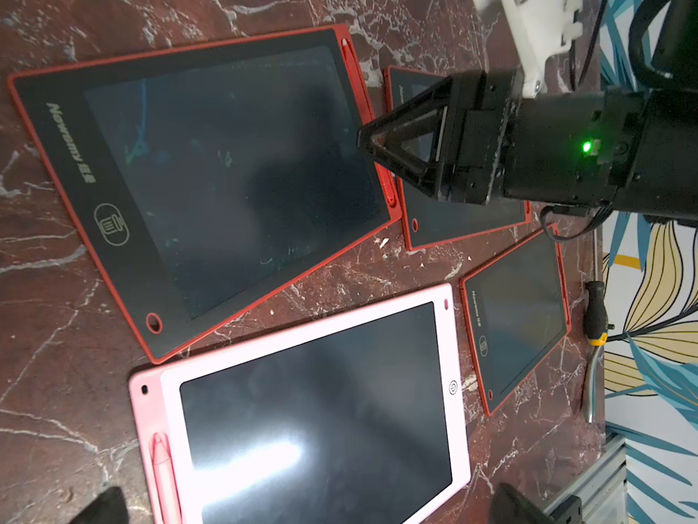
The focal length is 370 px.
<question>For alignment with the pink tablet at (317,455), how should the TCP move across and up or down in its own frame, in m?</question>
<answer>right by 0.007 / down by 0.126</answer>
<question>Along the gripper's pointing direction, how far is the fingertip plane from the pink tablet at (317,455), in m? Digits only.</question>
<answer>0.122</answer>
